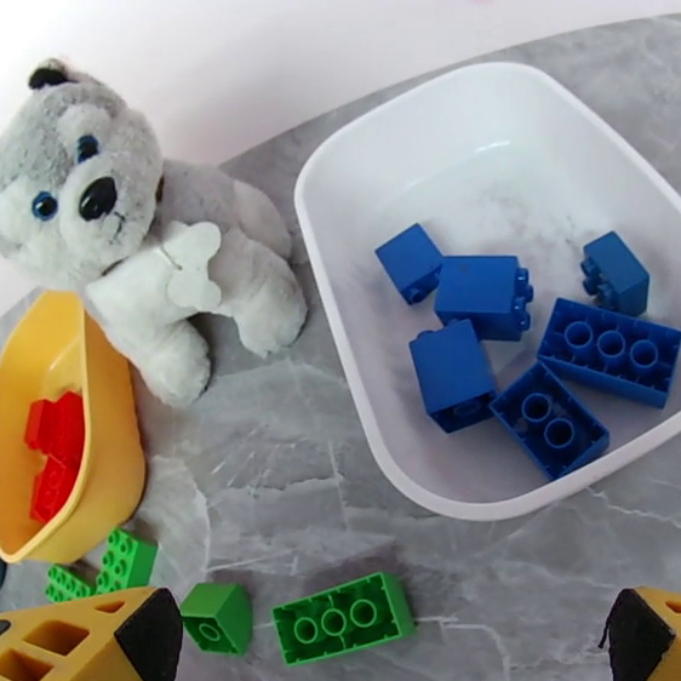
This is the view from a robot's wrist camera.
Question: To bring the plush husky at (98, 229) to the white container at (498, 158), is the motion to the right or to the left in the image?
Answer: right

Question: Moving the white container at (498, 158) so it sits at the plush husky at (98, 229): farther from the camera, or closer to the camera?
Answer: closer

